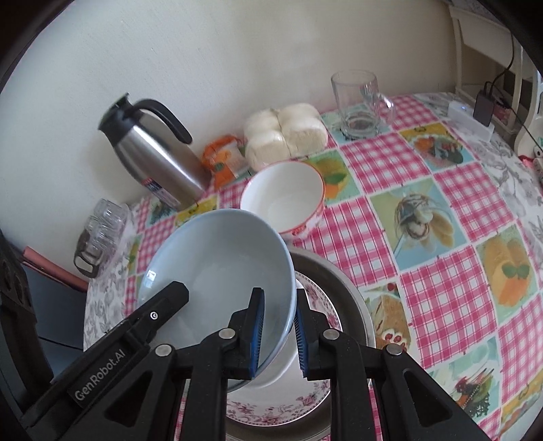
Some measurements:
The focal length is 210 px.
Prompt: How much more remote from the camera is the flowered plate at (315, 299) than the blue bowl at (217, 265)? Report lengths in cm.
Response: My estimate is 5.2 centimetres.

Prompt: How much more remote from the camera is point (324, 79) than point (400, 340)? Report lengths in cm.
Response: My estimate is 17.9 centimetres.

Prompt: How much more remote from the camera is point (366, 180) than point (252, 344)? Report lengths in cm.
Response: My estimate is 21.3 centimetres.

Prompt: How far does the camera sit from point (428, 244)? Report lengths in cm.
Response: Depth: 21.5 centimetres.

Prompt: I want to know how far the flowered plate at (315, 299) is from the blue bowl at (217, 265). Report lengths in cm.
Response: Just about 10.9 centimetres.

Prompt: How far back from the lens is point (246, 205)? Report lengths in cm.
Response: 28.1 centimetres from the camera.

